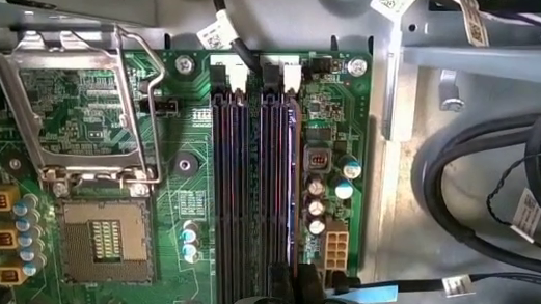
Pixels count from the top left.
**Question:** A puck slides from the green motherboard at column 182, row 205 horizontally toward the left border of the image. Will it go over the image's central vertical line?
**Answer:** No.

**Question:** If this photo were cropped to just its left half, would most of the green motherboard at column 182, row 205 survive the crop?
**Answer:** Yes.

